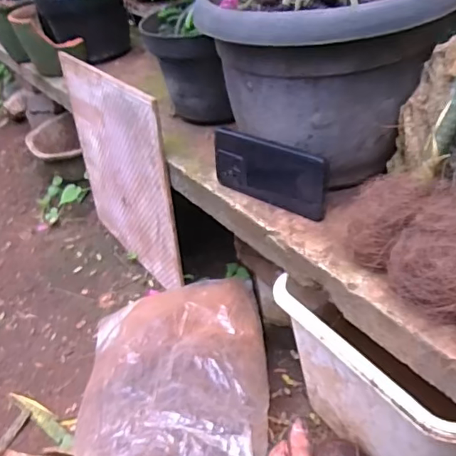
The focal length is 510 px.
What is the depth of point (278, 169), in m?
0.640
